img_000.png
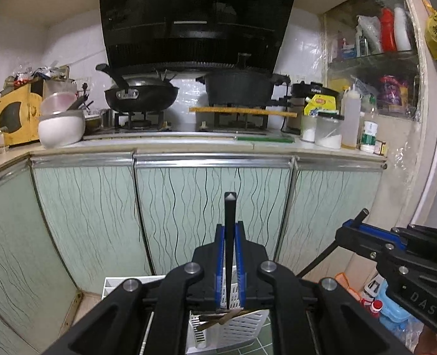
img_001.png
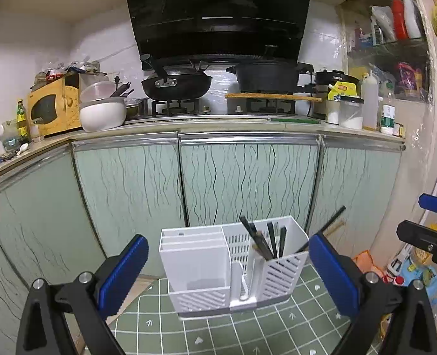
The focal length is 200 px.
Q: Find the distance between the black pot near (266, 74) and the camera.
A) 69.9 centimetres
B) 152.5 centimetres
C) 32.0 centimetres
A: A
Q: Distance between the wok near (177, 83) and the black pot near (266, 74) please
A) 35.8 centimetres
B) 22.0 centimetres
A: A
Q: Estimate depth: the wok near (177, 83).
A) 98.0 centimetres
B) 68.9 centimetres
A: B
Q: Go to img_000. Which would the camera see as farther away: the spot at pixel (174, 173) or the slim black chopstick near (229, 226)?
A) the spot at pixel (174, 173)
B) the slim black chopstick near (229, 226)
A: A
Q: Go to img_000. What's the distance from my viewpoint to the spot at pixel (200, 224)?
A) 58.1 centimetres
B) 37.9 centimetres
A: A
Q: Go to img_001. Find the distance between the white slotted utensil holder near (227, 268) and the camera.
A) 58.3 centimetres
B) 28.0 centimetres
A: B
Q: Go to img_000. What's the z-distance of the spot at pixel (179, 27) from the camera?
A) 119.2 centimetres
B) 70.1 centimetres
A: B
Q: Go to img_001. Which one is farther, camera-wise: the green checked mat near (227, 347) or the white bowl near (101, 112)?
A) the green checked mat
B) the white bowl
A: B
